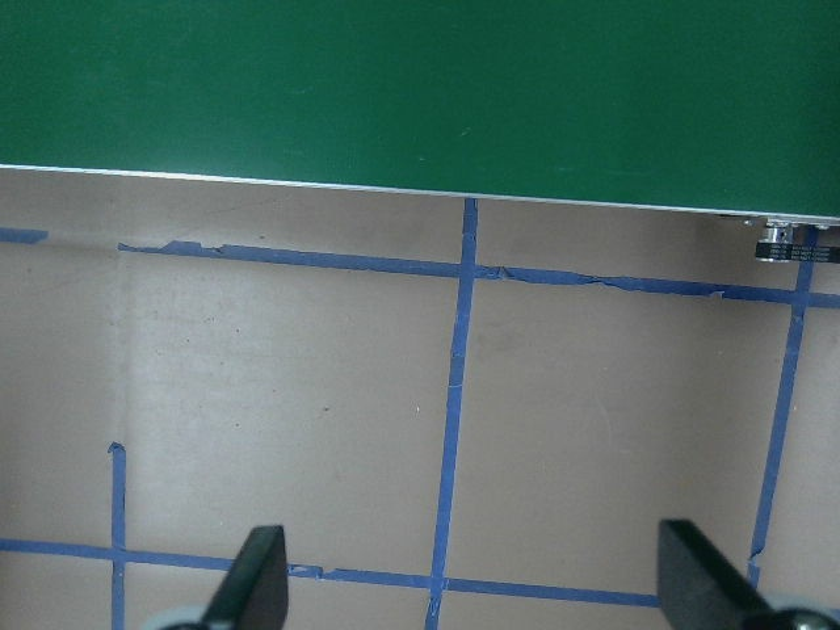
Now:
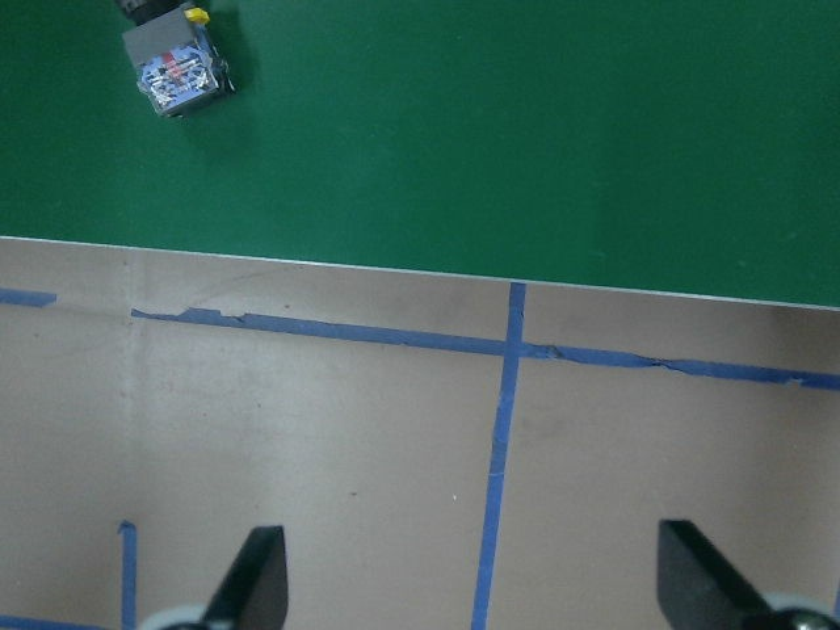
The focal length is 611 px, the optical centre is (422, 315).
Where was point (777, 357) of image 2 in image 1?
[701, 272]
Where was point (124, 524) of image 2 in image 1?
[113, 445]
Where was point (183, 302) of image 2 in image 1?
[166, 236]
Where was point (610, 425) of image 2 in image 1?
[556, 338]
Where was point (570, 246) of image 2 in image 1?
[508, 161]
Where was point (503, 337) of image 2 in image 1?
[458, 261]
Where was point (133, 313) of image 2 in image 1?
[119, 246]
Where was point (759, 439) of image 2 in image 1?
[687, 347]
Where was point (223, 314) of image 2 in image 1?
[203, 246]
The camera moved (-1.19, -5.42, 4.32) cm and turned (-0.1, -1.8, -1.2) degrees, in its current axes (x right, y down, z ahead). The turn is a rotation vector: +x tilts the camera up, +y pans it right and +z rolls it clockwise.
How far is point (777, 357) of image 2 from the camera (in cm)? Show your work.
Match in image 1: (701, 272)
Lens distortion: small
Corrected for the turn = (701, 272) rotated by (0.1, 1.8, 1.2) degrees = (725, 276)
Disparity in y = 276 - 357 = -81 px
Pixels from centre = 276 - 315 = -39 px
Depth = (focal length * move down - pixels from centre * move ahead) / disparity = (611 * (-5.42) - (-39) * 4.32) / (-81) = (-3311.62 - (-168.48)) / (-81) = -3143.14 / (-81) = 38.8 cm
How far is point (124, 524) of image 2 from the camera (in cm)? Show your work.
Match in image 1: (113, 445)
Lens distortion: small
Corrected for the turn = (113, 445) rotated by (0.1, 1.8, 1.2) degrees = (134, 436)
Disparity in y = 436 - 524 = -88 px
Pixels from centre = 436 - 315 = 121 px
Depth = (focal length * move down - pixels from centre * move ahead) / disparity = (611 * (-5.42) - 121 * 4.32) / (-88) = (-3311.62 - 522.72) / (-88) = -3834.34 / (-88) = 43.6 cm
